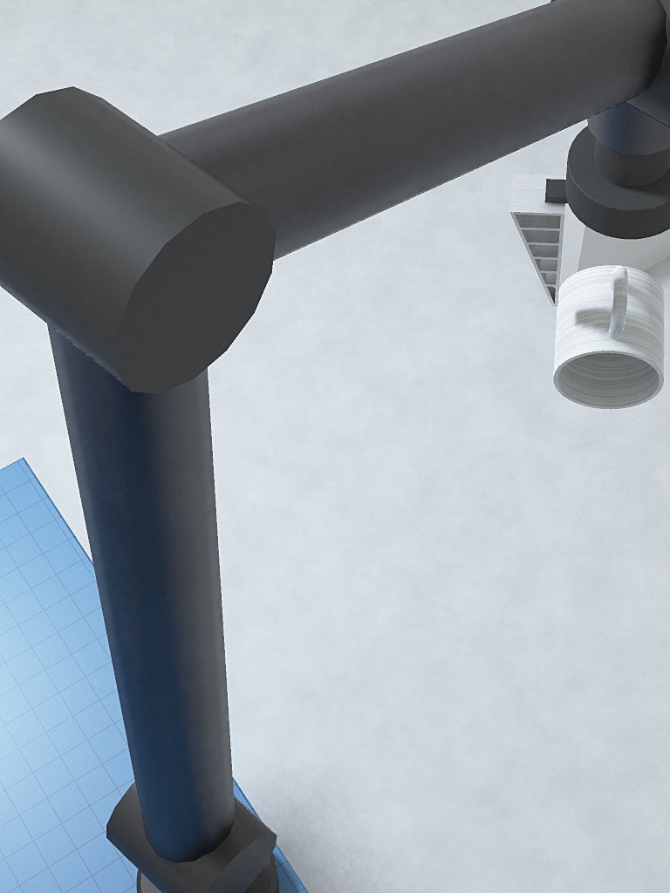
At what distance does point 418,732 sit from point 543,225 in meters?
1.025

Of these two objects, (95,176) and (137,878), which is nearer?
(95,176)

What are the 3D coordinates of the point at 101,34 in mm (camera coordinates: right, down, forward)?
(-416, -734, 2580)

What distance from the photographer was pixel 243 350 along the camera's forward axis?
2.189m

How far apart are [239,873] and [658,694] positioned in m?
0.992

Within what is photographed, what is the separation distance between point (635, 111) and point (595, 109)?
0.095 metres

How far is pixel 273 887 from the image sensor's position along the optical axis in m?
1.097

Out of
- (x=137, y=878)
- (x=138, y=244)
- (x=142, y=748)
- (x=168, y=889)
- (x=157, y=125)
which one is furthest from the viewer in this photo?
(x=157, y=125)

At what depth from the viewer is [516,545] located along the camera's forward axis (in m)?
1.992

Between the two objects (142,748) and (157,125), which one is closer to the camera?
(142,748)

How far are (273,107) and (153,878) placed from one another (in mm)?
604

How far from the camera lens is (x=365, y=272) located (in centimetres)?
226.4

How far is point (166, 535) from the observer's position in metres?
0.657

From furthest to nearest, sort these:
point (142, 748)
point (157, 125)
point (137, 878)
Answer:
1. point (157, 125)
2. point (137, 878)
3. point (142, 748)

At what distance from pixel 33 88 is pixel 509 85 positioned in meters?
1.985

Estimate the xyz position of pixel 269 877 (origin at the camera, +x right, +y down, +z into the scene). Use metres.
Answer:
(-0.050, 0.327, 1.099)

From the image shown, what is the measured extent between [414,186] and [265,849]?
0.553 m

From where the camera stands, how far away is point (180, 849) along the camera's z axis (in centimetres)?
95.7

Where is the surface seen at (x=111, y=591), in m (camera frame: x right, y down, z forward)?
(-0.109, 0.071, 0.706)

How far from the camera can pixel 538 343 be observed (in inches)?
85.78

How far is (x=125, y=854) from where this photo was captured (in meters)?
1.011

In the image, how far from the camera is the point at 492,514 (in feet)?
6.625
